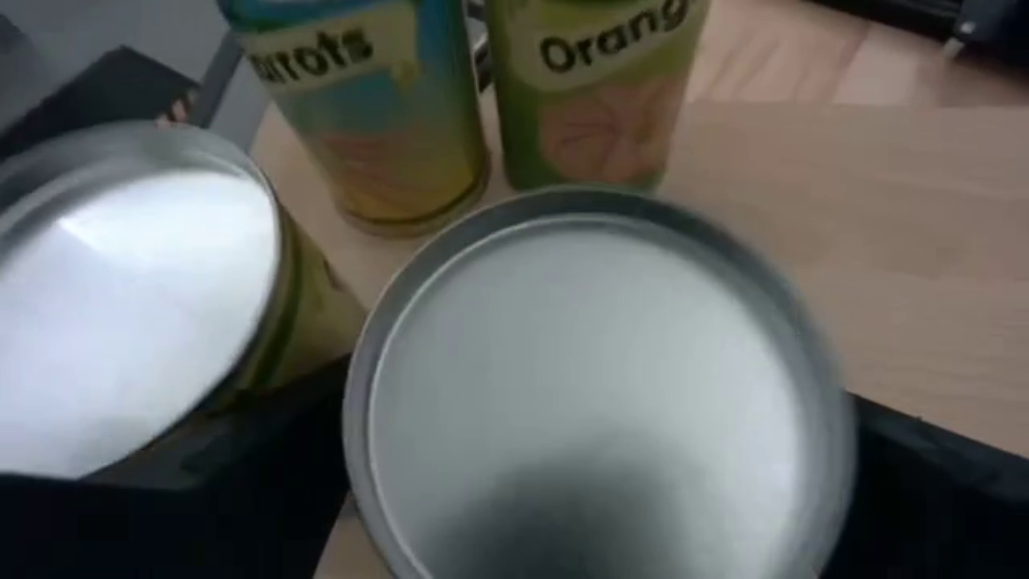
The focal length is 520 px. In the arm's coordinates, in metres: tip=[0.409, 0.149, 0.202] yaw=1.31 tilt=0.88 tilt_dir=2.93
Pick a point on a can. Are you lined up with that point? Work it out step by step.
Can: pixel (595, 386)
Where the gripper would land if lowered vertically: (565, 385)
Error right in the picture ≈ 0.004 m
Error up in the picture ≈ -0.011 m
Picture right, in the arm's axes = (cos(yaw), sin(yaw)) = (cos(1.31), sin(1.31)) = (0.258, 0.966)
Picture up, in the arm's axes = (-sin(yaw), cos(yaw)) = (-0.966, 0.258)
Move = error right × picture right + error up × picture up = 0.004 × (0.258, 0.966) + (-0.011) × (-0.966, 0.258) = (0.012, 0.001) m
New position = tip + move = (0.409, 0.149) + (0.012, 0.001) = (0.421, 0.150) m
Distance to move = √(0.012² + 0.001²) = 0.012 m
Lined up (within 0.02 m)? 0.012 < 0.02, so yes
